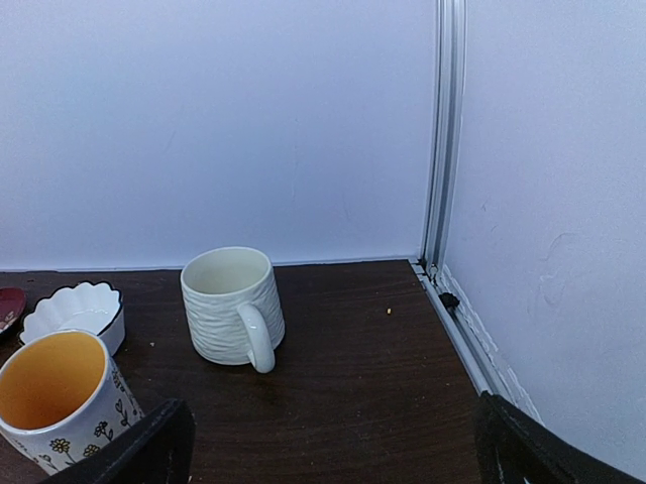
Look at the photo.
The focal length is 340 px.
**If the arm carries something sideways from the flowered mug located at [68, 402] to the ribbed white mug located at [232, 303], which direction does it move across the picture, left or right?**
right

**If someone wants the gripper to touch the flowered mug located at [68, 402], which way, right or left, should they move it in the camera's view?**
left

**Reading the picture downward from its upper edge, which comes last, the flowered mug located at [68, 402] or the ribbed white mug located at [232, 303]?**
the flowered mug

